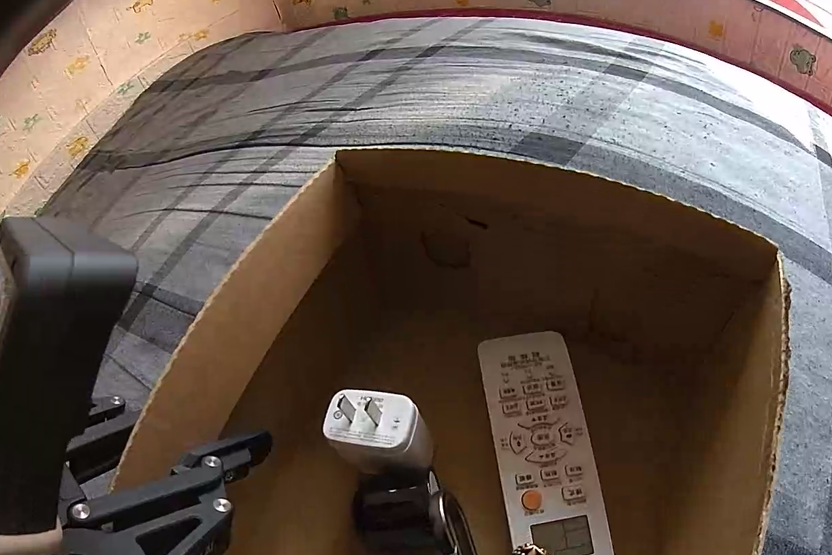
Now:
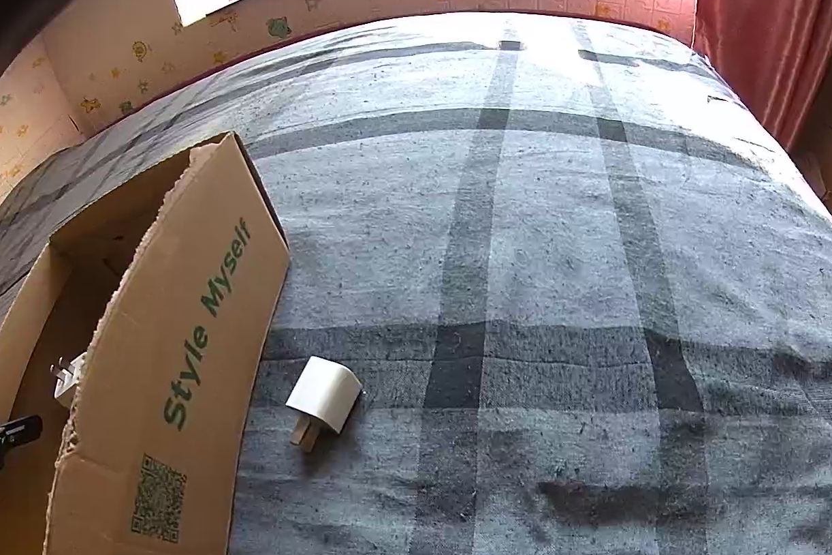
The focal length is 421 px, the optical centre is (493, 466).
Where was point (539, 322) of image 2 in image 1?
out of view
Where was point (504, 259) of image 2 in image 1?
out of view
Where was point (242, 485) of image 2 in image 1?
out of view
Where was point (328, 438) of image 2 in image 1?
out of view
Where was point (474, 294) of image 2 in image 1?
out of view
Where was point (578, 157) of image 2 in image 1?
out of view
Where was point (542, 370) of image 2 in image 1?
out of view
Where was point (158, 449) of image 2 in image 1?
out of view
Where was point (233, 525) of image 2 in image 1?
out of view
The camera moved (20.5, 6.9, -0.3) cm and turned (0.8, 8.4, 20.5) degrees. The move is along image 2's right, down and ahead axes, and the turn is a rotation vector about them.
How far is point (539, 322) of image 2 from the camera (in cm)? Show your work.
Match in image 1: out of view, so can't triangulate
Estimated depth: about 22.1 cm
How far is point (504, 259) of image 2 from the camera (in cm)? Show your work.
Match in image 1: out of view, so can't triangulate
Estimated depth: about 23.7 cm
